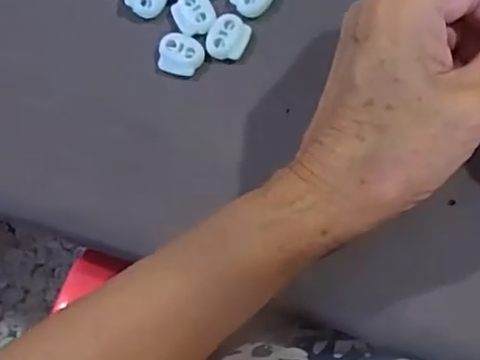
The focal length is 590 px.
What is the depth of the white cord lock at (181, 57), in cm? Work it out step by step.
Opposite edges: (158, 54), (205, 54)
True size ~ 2.3 cm
Size in pixels = 205 - 158 = 47 px
Depth = focal length * true size / size in pixels = 590 * 2.3 / 47 = 28.9 cm
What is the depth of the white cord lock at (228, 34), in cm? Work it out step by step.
Opposite edges: (228, 13), (228, 60)
True size ~ 2.2 cm
Size in pixels = 60 - 13 = 47 px
Depth = focal length * true size / size in pixels = 590 * 2.2 / 47 = 27.6 cm
